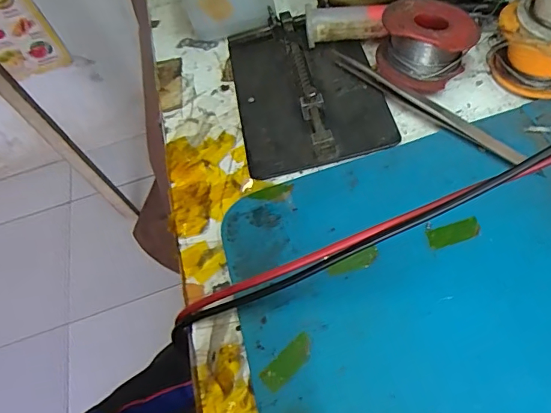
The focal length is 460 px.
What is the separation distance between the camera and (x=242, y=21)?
0.958 ft

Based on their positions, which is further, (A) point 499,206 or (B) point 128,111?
(B) point 128,111

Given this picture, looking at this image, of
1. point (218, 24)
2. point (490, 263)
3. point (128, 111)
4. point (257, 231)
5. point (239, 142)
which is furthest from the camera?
point (128, 111)

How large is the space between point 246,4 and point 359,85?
89 mm

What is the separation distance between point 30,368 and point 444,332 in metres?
1.42

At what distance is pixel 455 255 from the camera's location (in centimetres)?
18.7

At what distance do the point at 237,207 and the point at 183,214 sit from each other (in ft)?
0.09

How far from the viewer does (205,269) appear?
21.3 cm

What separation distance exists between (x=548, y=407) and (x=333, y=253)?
3.75 inches

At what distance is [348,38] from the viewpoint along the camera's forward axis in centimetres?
27.3

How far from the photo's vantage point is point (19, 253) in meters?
1.63

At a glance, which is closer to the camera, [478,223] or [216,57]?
[478,223]

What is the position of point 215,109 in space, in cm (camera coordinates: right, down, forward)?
(-3.3, -5.5, 27.2)

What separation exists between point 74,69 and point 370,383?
62.20 inches

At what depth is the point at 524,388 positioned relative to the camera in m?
0.15

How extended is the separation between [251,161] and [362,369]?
0.12 m

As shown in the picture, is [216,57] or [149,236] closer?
[216,57]

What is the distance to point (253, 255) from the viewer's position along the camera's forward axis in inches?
8.23

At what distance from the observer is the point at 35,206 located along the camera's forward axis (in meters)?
1.65

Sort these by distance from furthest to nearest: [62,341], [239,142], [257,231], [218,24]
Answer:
[62,341], [218,24], [239,142], [257,231]

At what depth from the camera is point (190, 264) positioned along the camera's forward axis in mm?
216

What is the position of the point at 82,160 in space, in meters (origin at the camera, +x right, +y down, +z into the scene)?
(-0.487, -0.118, 1.287)

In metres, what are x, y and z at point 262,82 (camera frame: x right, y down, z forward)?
(-0.006, -0.073, 0.273)
